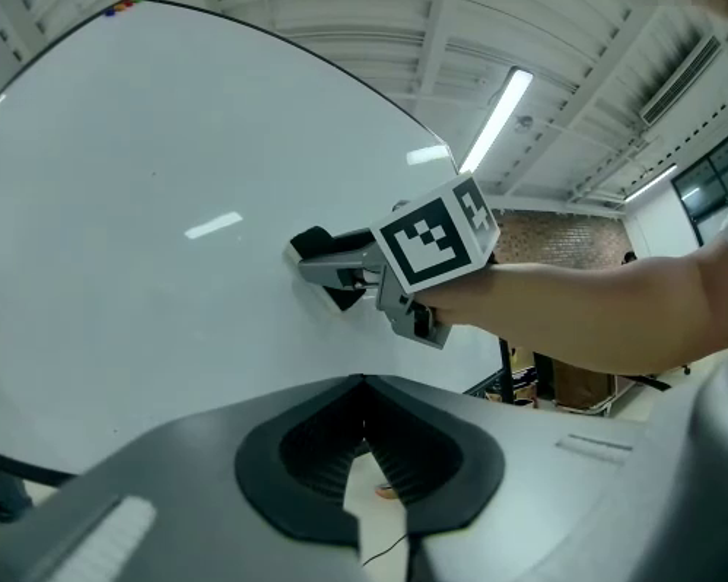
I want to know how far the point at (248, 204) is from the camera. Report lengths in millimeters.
It's roughly 258 millimeters from the lens.
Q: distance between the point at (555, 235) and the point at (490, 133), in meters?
2.530 meters
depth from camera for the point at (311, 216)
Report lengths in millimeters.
Around 317 millimeters.
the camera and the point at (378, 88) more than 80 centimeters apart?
yep
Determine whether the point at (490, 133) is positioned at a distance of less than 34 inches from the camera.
nope
